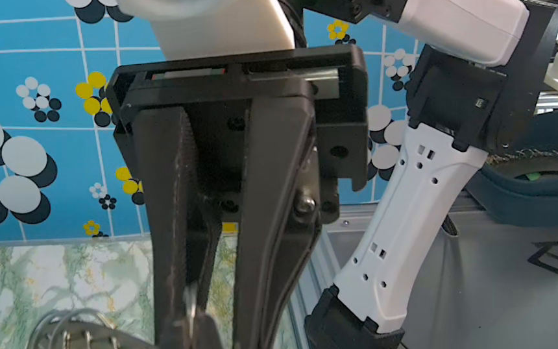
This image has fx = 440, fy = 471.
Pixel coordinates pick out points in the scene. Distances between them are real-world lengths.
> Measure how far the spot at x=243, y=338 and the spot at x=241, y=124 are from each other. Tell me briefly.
Best guess: 6.6 centimetres.
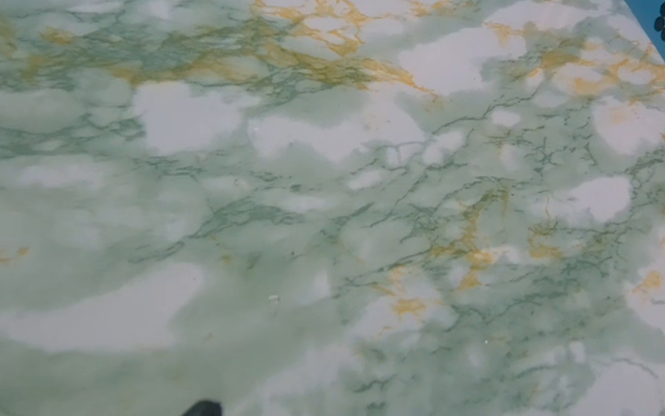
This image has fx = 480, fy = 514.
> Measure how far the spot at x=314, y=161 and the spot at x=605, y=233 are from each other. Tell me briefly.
Best guess: 14.7 centimetres.
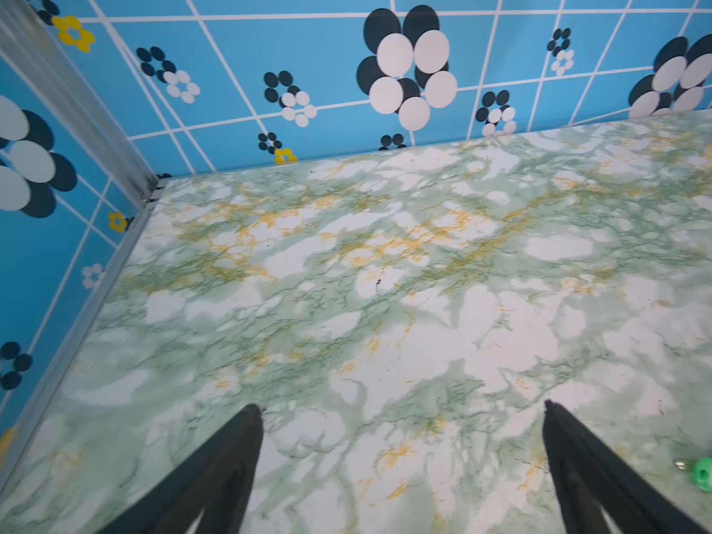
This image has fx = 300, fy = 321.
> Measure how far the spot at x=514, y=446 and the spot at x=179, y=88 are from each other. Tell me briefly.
Best guess: 59.1 centimetres.
